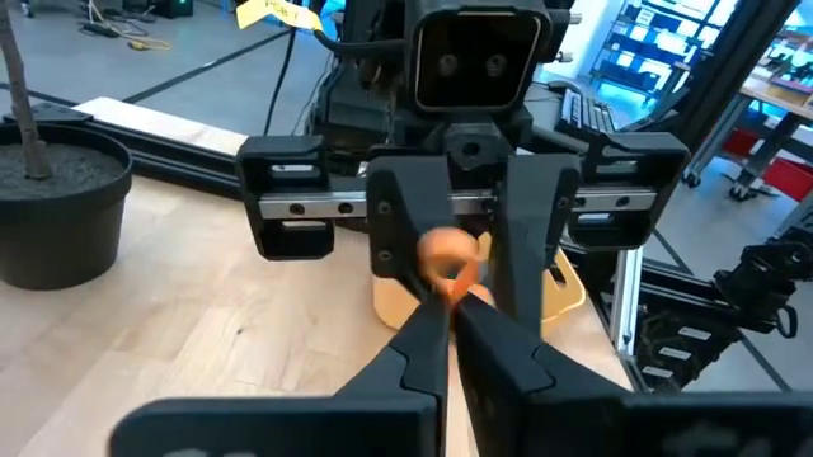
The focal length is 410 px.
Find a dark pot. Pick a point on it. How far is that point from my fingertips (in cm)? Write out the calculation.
Where the fingertips would meet: at (448, 304), depth ≈ 11.0 cm
Dark pot: at (60, 232), depth ≈ 29.8 cm
Ahead = object depth - fingertip depth = 29.8 - 11.0 = 18.8 cm
Right of the fingertips ≈ -26.6 cm
Down from the fingertips ≈ -1.9 cm
Straight-line distance = sqrt(ahead^2 + right^2 + down^2) = sqrt(18.8^2 + (-26.6)^2 + (-1.9)^2) = 32.6 cm
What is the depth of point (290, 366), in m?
0.335
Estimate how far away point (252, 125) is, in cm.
261.0
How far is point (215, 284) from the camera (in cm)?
38.3
